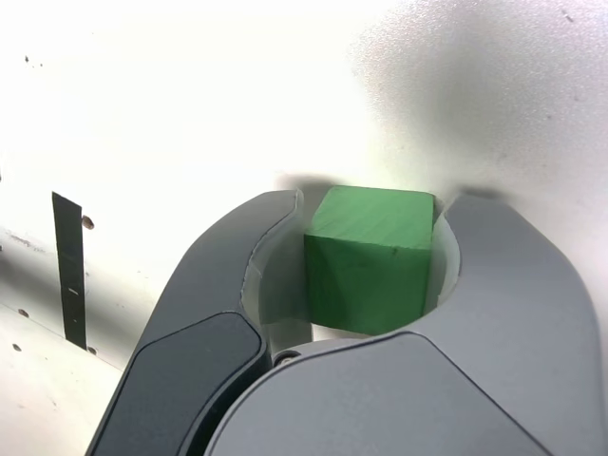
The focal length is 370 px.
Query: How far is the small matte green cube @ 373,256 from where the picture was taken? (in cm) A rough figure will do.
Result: 12 cm
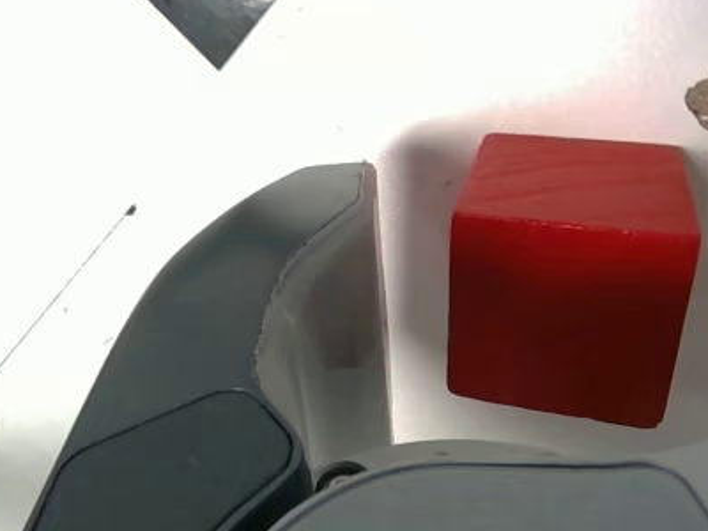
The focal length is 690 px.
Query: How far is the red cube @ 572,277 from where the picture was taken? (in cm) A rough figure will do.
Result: 11 cm
